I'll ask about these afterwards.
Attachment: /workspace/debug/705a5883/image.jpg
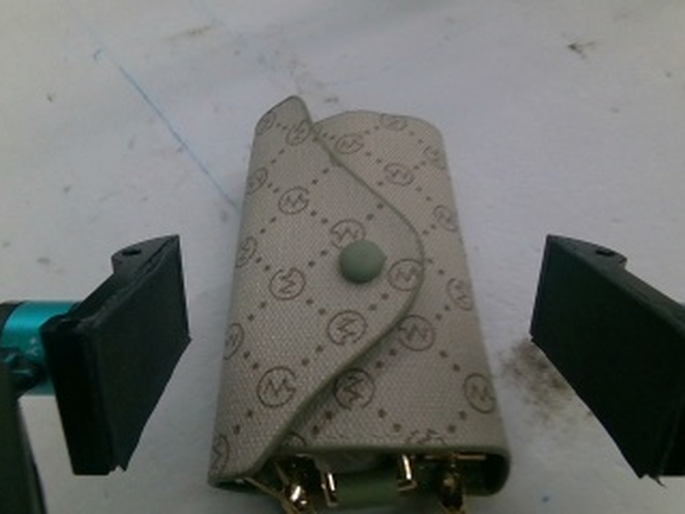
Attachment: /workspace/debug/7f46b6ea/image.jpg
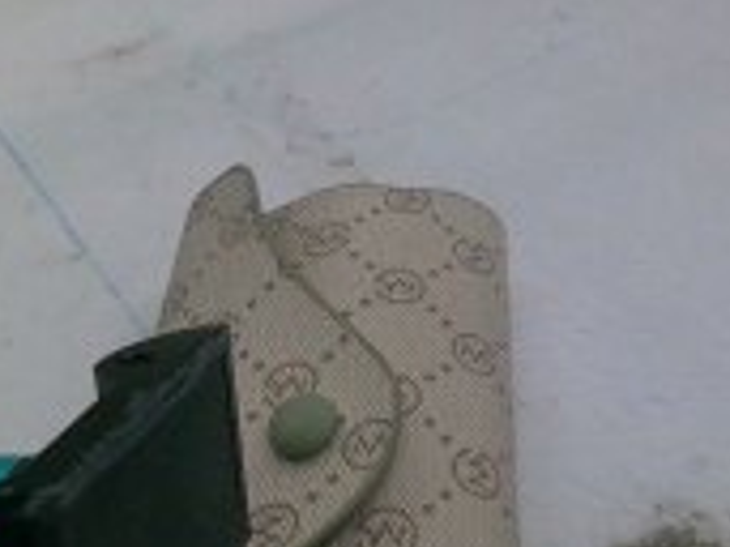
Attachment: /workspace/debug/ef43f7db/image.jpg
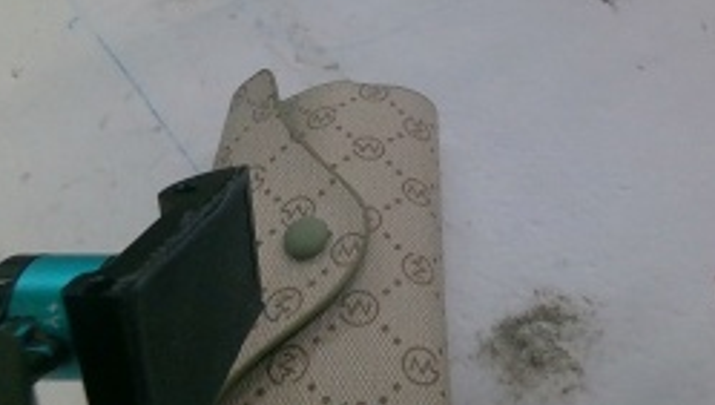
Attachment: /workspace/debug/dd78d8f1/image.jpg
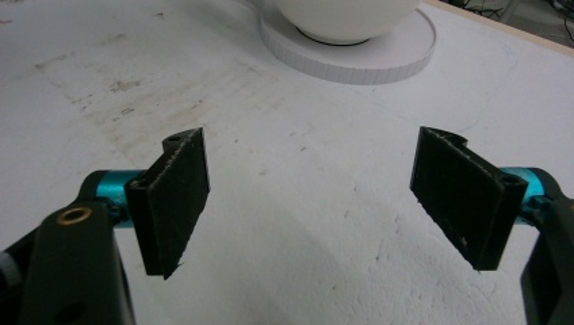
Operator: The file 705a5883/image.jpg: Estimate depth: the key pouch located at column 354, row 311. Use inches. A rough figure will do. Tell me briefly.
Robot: Somewhere near 4in.
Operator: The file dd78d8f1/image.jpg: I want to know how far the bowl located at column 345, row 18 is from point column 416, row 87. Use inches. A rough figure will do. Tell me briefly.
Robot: roughly 3in
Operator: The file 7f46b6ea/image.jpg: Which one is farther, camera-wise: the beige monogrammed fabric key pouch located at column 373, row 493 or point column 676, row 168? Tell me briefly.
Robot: Point column 676, row 168 is the farther one.
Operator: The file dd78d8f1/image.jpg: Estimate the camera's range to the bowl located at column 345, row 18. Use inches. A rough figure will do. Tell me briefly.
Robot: The depth is 8in.
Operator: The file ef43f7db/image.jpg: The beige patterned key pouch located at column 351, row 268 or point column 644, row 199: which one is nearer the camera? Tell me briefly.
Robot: the beige patterned key pouch located at column 351, row 268
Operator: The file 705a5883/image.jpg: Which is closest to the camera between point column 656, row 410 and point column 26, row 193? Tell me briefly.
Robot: The closer one is point column 656, row 410.
